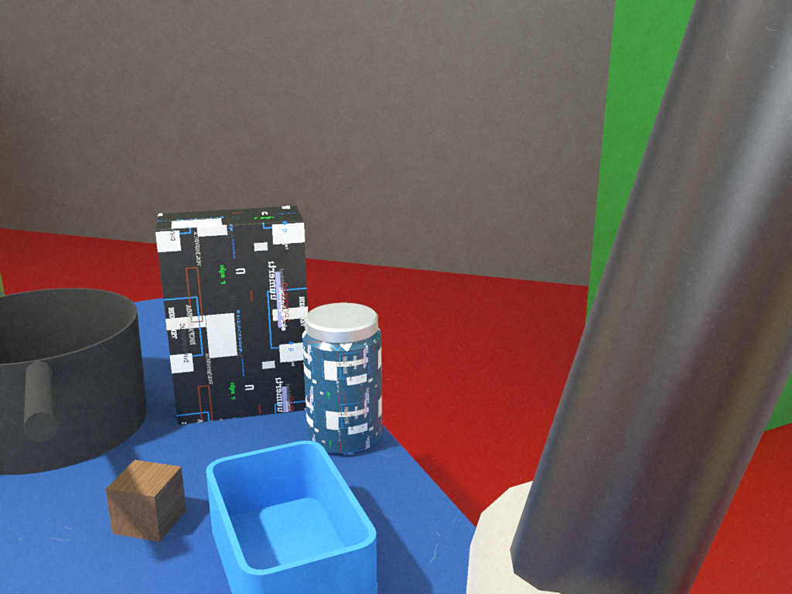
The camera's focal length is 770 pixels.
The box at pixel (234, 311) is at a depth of 78.3 cm.
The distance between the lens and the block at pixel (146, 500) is 62.5 cm.
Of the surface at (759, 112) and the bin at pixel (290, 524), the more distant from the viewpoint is the bin at pixel (290, 524).
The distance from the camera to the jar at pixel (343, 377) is 72.2 cm.
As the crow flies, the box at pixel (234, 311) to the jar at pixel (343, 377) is 14.3 cm.
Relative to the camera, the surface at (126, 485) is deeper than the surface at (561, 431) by 38.7 cm.
